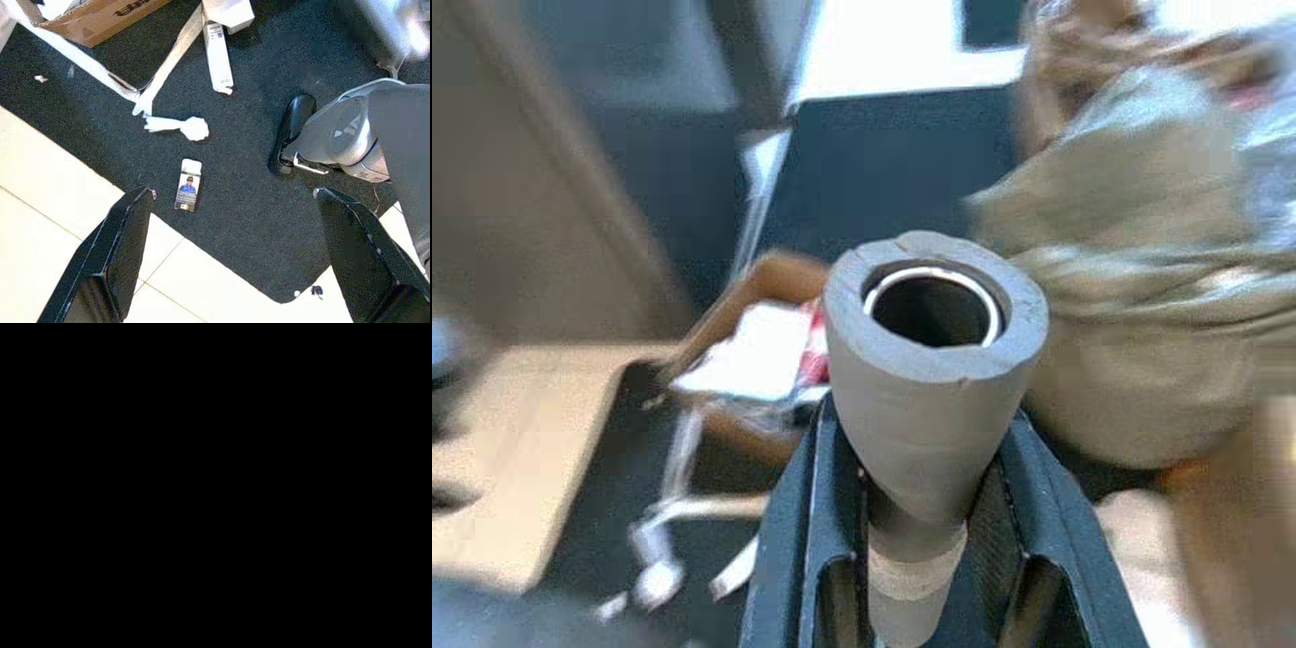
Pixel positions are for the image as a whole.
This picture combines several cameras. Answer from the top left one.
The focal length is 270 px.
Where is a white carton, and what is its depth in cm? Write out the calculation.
Pixel: (218, 46)
Opposite edges: (207, 61), (228, 57)
Size in the image = √((228 - 207)² + (61 - 57)²) = 21 px
Physical size ≈ 4.7 cm
Depth = focal length · physical size / size in the image = 270 · 4.7 / 21 = 60.4 cm
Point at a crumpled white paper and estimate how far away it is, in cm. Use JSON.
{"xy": [194, 126], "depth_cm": 59.6}
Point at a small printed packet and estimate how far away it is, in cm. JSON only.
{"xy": [189, 185], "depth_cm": 63.3}
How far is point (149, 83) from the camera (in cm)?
59.6
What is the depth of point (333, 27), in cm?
58.2
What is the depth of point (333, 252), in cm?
9.6
